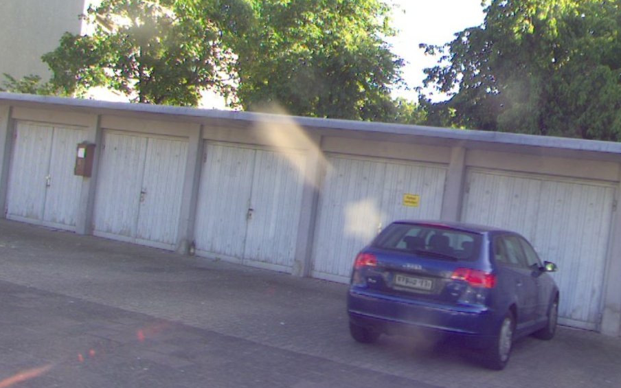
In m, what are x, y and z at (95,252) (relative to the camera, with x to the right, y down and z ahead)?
(-3.95, 1.08, 13.80)

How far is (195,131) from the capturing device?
46.8 feet

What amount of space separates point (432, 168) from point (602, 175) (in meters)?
2.92

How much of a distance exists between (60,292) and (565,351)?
20.7 feet

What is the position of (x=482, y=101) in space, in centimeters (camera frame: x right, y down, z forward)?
(552, -289, 2139)

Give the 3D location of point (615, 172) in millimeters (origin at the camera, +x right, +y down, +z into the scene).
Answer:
(4626, -343, 9715)

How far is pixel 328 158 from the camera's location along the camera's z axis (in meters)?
12.7

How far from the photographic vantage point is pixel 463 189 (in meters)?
11.2

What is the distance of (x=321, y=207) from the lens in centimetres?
1270

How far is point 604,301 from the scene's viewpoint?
31.8 ft

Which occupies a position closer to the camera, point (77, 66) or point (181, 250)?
point (181, 250)

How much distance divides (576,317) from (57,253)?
30.4ft

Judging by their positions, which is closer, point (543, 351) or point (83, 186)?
point (543, 351)

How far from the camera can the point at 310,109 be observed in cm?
2318

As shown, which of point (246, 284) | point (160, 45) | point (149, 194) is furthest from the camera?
point (160, 45)

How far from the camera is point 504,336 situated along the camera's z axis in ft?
21.5

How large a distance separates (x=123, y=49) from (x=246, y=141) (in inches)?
441

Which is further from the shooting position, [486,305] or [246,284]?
[246,284]

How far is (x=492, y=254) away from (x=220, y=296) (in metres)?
4.79

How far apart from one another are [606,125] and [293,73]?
1171 centimetres

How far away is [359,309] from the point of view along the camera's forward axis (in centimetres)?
671

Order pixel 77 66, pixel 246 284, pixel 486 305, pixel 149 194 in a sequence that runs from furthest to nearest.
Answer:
pixel 77 66 → pixel 149 194 → pixel 246 284 → pixel 486 305

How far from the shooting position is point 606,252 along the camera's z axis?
9.80m
